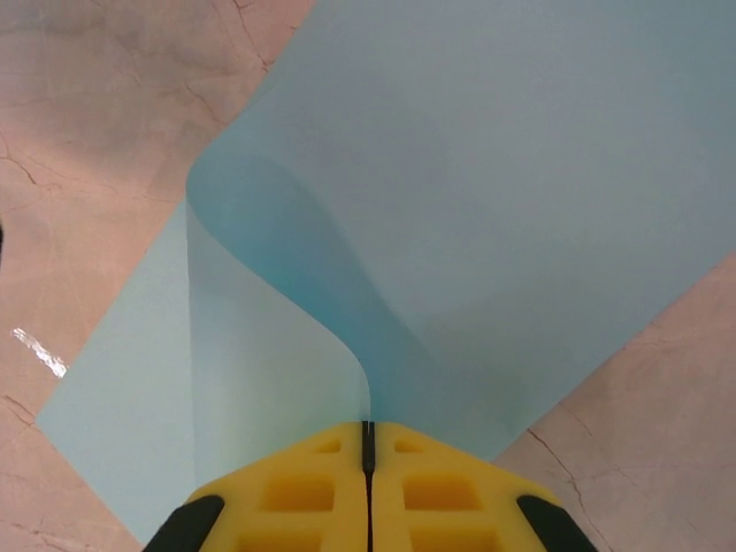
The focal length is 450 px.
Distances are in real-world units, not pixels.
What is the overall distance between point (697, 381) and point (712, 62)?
0.060 metres

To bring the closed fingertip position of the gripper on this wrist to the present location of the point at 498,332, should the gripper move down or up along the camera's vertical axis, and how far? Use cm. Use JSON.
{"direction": "up", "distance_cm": 2.3}

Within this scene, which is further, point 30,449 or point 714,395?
point 30,449

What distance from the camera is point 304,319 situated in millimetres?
107

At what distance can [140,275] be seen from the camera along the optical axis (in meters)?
0.120

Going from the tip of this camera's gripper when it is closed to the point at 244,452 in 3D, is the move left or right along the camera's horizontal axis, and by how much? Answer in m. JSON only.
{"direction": "left", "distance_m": 0.031}

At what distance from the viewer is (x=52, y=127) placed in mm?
123

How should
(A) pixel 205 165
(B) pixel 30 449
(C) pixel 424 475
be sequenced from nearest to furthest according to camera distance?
(C) pixel 424 475 < (A) pixel 205 165 < (B) pixel 30 449

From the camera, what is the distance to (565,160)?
90mm

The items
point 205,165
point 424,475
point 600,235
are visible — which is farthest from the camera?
point 205,165

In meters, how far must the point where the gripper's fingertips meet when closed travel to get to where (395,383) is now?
0.016

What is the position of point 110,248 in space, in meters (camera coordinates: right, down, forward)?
(-0.068, -0.008, 0.121)

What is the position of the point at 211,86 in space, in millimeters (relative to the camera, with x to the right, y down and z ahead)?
(-37, -46, 109)

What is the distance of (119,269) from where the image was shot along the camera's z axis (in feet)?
0.398

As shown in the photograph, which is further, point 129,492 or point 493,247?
point 129,492

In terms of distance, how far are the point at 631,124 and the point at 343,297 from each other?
2.69 inches

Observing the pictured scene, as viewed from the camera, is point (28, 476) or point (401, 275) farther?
point (28, 476)

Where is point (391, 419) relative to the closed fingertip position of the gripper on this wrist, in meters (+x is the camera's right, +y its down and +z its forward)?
(0.005, -0.003, 0.011)

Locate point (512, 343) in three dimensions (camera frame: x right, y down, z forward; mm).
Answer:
(32, 14, 96)

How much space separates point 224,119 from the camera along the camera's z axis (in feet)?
0.357

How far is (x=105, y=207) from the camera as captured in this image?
0.396 feet

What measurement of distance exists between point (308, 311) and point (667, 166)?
0.080 m

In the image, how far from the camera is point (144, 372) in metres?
0.122

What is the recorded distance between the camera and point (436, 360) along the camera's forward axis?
0.330 ft

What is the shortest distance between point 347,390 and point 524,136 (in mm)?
67

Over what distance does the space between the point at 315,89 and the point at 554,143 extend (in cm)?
5.3

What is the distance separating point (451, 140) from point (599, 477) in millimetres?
78
